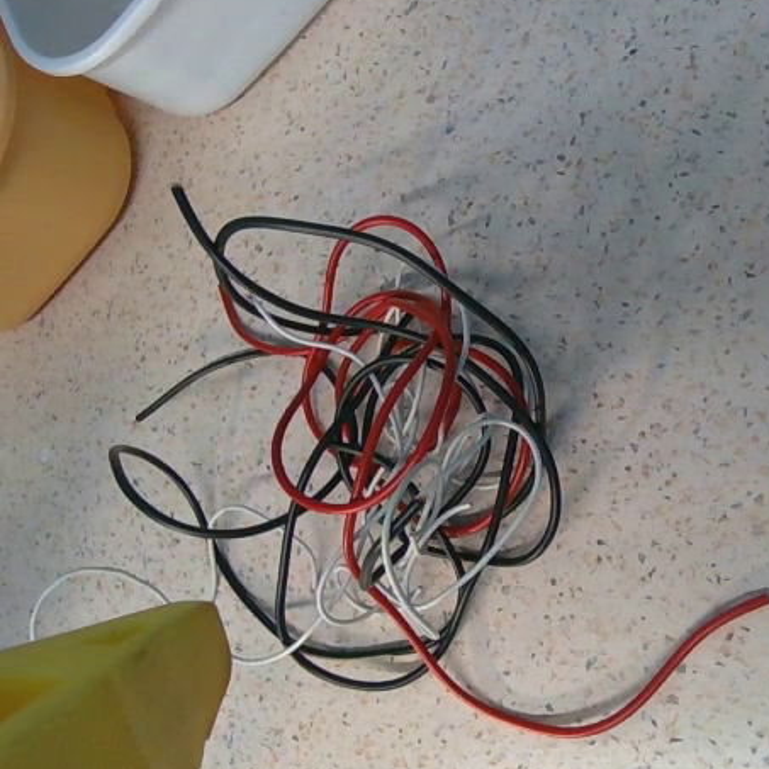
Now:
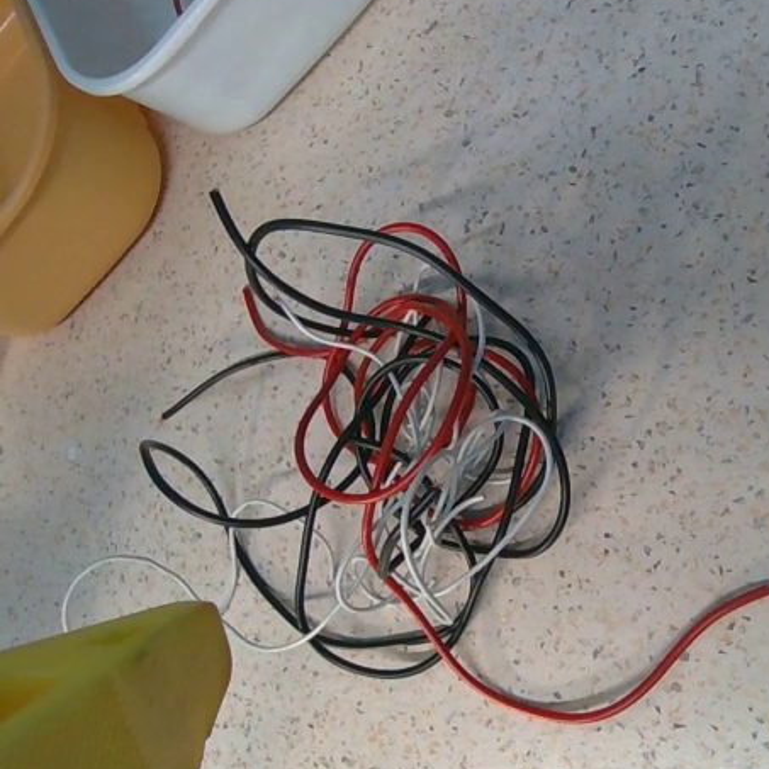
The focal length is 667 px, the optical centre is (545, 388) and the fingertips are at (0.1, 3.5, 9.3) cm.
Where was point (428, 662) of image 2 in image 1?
[415, 673]
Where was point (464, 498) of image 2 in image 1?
[449, 505]
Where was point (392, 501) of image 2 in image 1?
[376, 508]
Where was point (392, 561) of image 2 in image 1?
[376, 571]
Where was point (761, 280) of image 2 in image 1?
[759, 275]
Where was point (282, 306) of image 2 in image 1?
[256, 305]
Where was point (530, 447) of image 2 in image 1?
[519, 450]
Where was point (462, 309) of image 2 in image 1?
[446, 306]
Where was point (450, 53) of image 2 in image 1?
[432, 34]
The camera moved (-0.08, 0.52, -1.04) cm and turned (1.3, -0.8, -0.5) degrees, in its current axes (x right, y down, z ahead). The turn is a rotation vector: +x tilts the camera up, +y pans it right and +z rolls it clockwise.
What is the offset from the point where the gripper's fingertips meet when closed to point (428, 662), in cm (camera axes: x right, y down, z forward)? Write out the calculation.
Same point in image 1: (415, 673)
Lens distortion: small
Without the rotation = (415, 673) rotated by (-1.3, 0.8, 0.5) degrees = (421, 689)
Parallax in y = 689 - 662 = 27 px
Pixels from centre = 689 - 388 = 301 px
Depth = (focal length * move down - pixels from centre * move ahead) / parallax = (667 * 0.52 - 301 * (-1.04)) / 27 = (346.84 - (-313.04)) / 27 = 659.88 / 27 = 24.4 cm
Right of the camera = (x - centre x) * depth / focal length = (428 - 545) * 24.4 / 667 = -4.3 cm
Down from the camera = (y - centre y) * depth / focal length = (662 - 388) * 24.4 / 667 = 10.0 cm
From the fingertips = (right, down, depth) - fingertips = (-4.3, 10.0, 24.4) - (0.1, 3.5, 9.3) = (-4.4, 6.5, 15.1) cm
Is that point where the fingertips would close? no
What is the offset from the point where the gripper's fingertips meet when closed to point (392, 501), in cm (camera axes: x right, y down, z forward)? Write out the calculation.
Same point in image 1: (376, 508)
Lens distortion: small
Without the rotation = (376, 508) rotated by (-1.3, 0.8, 0.5) degrees = (384, 522)
Parallax in y = 522 - 501 = 21 px
Pixels from centre = 522 - 388 = 134 px
Depth = (focal length * move down - pixels from centre * move ahead) / parallax = (667 * 0.52 - 134 * (-1.04)) / 21 = (346.84 - (-139.36)) / 21 = 486.2 / 21 = 23.2 cm
Right of the camera = (x - centre x) * depth / focal length = (392 - 545) * 23.2 / 667 = -5.3 cm
Down from the camera = (y - centre y) * depth / focal length = (501 - 388) * 23.2 / 667 = 3.9 cm
From the fingertips = (right, down, depth) - fingertips = (-5.3, 3.9, 23.2) - (0.1, 3.5, 9.3) = (-5.4, 0.4, 13.9) cm
Is that point where the fingertips would close? no
